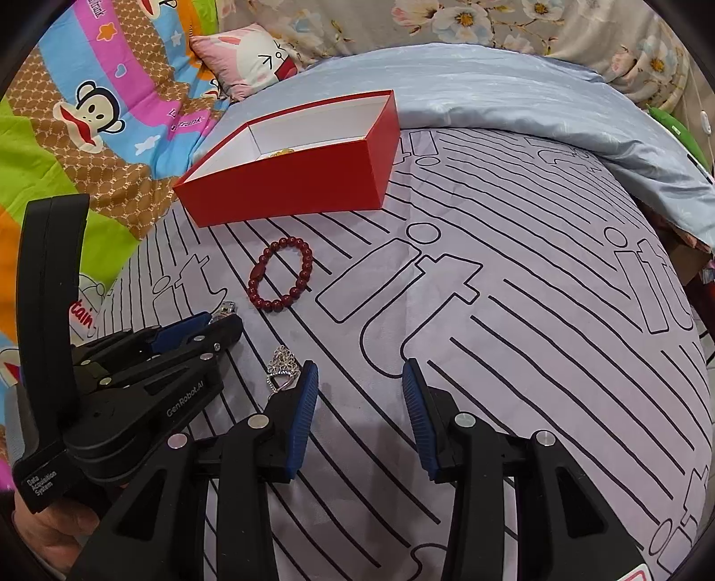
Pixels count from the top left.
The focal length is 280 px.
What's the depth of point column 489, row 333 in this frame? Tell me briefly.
5.7 inches from the camera.
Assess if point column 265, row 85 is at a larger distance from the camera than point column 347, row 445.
yes
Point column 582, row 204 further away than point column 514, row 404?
yes
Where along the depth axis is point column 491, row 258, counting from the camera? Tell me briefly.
6.9 inches.
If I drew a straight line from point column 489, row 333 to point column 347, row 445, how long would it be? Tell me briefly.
Looks like 3.9 inches.
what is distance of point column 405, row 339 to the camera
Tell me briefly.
It's about 6.2 inches away.
